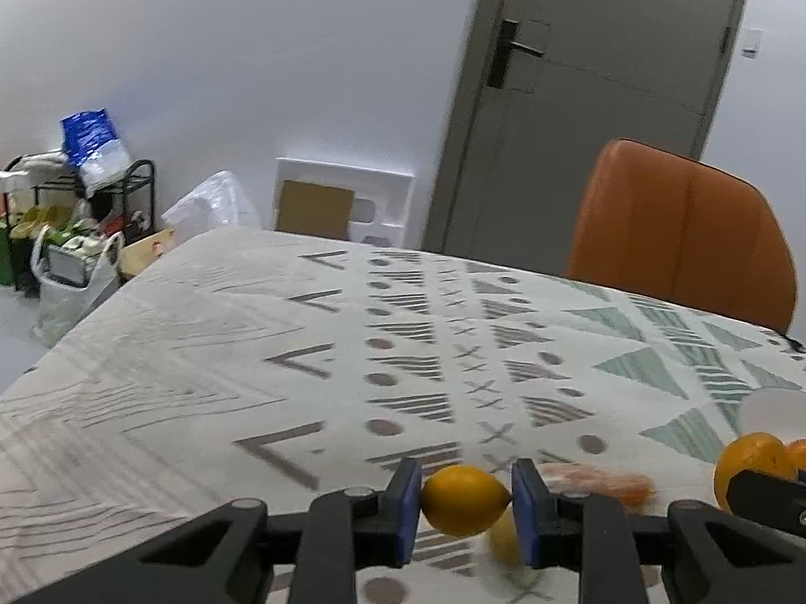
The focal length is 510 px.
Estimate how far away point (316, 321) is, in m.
0.353
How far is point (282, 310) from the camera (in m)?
0.358
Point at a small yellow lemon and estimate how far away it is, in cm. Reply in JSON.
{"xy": [465, 499], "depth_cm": 12.9}
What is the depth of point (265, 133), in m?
1.495
